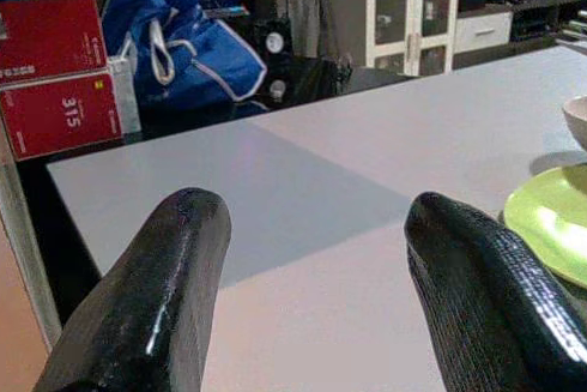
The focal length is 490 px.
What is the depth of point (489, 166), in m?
0.542
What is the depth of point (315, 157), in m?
0.603
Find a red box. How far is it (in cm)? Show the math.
Location: (60, 114)
Endpoints: (52, 79), (66, 148)
Apparent size = √((66 − 52)² + (148 − 79)²) = 70 px
Real size ≈ 9.6 cm
Distance = focal length × real size / apparent size = 490 × 9.6 / 70 = 67.2 cm
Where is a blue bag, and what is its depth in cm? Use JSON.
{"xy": [191, 60], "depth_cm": 81.6}
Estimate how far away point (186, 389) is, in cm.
7.0
